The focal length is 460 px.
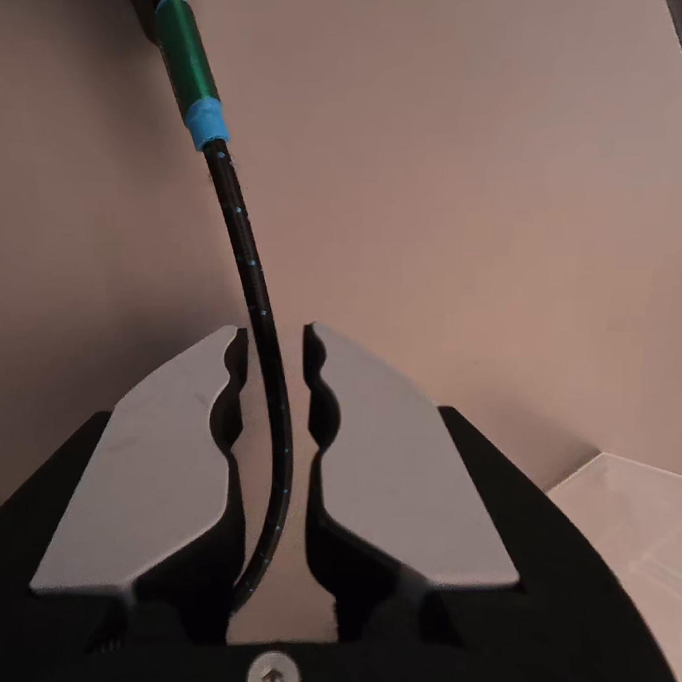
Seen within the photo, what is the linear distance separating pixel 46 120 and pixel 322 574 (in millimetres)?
152

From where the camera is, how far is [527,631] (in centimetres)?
6.1

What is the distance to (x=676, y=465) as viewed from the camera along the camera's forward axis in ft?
0.797

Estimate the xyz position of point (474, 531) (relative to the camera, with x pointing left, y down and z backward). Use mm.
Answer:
(-19, 29, -73)

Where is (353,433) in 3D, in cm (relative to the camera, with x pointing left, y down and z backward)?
(-0.1, 1.8, -8.9)

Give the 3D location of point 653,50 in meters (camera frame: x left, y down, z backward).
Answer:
(-0.118, -0.113, -0.204)

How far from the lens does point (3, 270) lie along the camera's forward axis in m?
0.136

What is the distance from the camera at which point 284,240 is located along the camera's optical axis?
166mm

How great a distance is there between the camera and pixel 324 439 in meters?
0.101

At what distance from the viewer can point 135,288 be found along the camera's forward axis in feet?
0.494

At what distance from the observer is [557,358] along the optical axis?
0.697 feet

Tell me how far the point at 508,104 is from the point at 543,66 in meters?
0.019

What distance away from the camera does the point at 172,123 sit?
0.148 metres

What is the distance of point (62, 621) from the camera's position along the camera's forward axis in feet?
0.175

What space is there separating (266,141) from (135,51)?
0.048 meters
